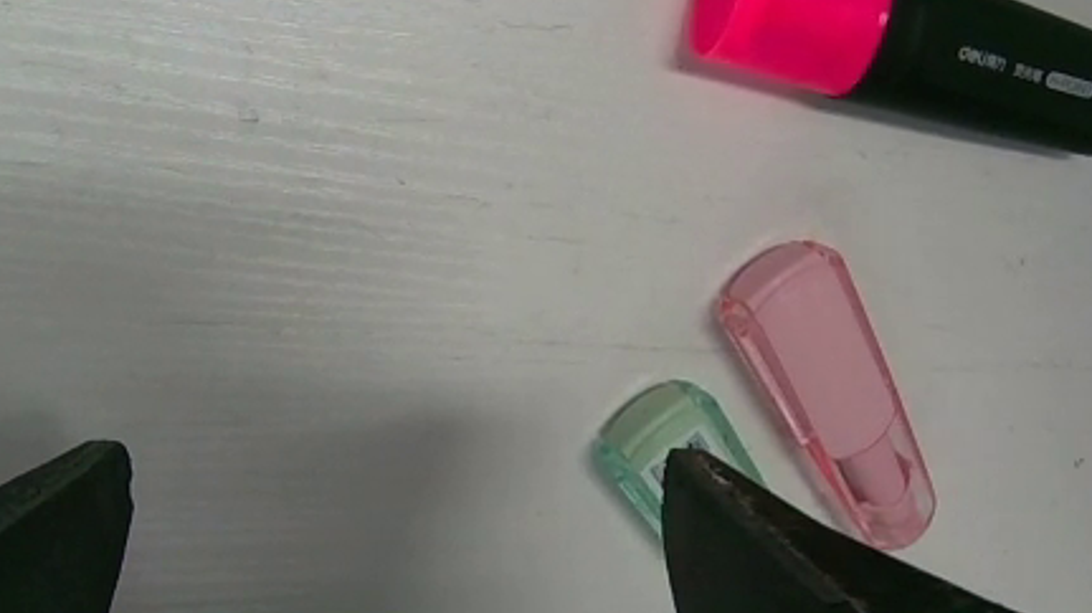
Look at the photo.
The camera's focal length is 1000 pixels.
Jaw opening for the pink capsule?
Close to 0.026 metres.
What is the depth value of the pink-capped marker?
The depth is 0.186 metres.
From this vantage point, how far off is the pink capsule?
I'd say 0.213 metres.
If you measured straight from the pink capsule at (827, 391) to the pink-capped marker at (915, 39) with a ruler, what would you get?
Looks like 0.073 metres.
